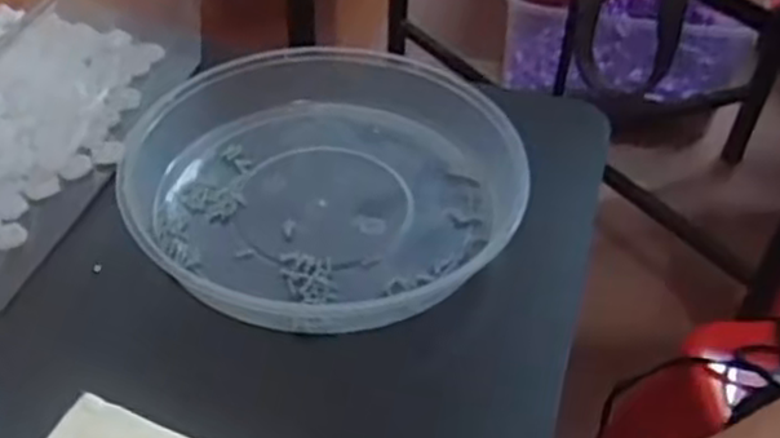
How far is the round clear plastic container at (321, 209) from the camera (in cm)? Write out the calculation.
Opposite edges: (114, 191), (528, 191)
True size ≈ 25.0 cm
Size in pixels = 528 - 114 = 414 px
Focal length ≈ 890 px
Depth = focal length × true size / size in pixels = 890 × 25.0 / 414 = 53.7 cm
